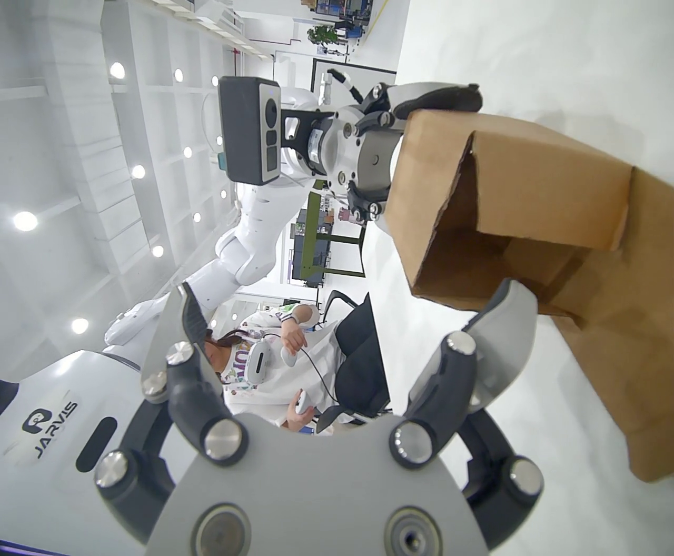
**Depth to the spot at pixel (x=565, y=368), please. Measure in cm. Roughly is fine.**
12 cm

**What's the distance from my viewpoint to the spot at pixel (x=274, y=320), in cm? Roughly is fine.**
105 cm

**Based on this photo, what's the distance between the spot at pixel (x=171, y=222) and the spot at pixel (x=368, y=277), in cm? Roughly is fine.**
563 cm

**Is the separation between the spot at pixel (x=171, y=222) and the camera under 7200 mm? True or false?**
True

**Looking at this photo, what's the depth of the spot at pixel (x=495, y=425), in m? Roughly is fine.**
0.07 m

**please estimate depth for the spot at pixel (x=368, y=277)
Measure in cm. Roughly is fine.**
60 cm

